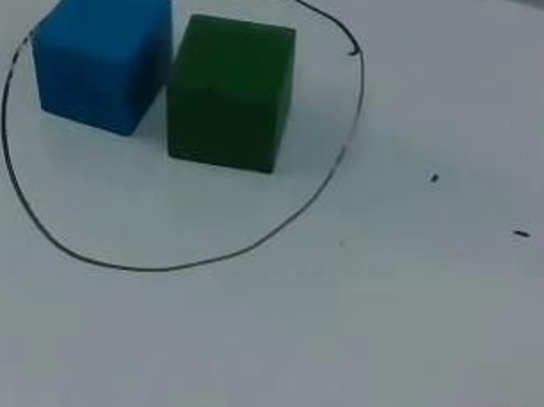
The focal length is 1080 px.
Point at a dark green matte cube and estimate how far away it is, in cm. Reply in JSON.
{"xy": [233, 73], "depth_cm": 47.6}
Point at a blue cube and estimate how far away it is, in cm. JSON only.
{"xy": [102, 43], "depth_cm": 49.2}
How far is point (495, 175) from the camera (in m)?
0.498
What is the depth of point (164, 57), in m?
0.525
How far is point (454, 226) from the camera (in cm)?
47.8
